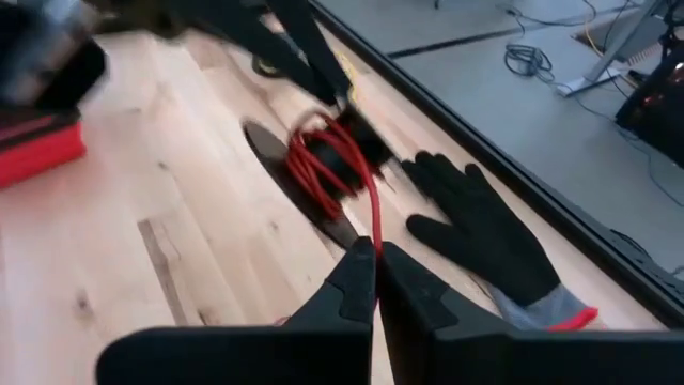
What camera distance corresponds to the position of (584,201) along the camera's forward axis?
1518mm

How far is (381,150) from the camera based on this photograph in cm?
12.3

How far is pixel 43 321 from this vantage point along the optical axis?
0.784ft

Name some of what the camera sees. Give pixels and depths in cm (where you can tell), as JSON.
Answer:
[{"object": "black spool", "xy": [316, 149], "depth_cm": 12.3}, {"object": "red cord", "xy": [375, 213]}]

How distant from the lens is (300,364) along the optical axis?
3.6 centimetres

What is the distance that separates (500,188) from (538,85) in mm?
2134

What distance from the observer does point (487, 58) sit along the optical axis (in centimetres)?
225.4

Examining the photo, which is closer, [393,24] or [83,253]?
[83,253]

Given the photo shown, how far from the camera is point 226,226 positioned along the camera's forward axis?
1.013 feet

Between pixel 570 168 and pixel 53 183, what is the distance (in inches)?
75.37

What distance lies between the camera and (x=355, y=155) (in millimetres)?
120

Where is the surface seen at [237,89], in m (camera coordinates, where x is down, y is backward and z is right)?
(-0.133, -0.437, -0.134)

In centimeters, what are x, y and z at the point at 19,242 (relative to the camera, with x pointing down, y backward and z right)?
(3.8, -27.2, -25.7)

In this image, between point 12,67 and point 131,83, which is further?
point 131,83

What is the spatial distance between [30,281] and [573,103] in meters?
2.493

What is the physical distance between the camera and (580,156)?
5.664 feet

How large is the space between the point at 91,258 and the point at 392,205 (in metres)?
0.266
